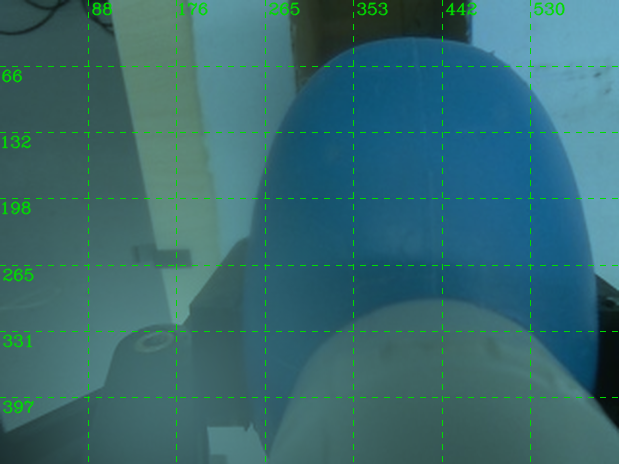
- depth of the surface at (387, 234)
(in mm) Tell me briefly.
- I'd say 65 mm.
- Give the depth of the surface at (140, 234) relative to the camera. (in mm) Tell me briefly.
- About 1222 mm from the camera.
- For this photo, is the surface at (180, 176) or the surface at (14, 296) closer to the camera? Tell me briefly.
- Closer: the surface at (180, 176)
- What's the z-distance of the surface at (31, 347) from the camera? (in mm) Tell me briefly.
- I'd estimate 1375 mm.
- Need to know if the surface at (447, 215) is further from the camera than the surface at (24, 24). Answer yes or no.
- no
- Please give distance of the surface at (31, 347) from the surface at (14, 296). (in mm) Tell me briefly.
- Just about 167 mm.
